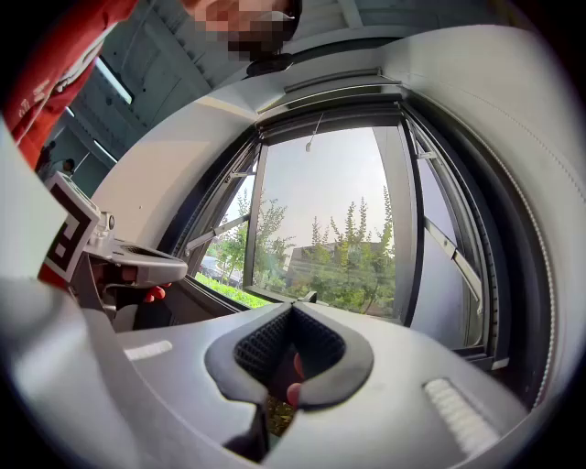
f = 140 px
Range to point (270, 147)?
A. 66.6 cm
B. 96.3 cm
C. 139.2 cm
A
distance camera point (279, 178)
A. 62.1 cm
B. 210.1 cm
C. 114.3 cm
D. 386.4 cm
A
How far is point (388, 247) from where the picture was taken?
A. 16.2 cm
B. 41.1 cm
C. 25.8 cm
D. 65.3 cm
B
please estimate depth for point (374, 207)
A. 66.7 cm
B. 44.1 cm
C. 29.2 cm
B
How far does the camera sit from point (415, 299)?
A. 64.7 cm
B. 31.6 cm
B
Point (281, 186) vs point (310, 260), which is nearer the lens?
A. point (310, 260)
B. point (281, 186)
A
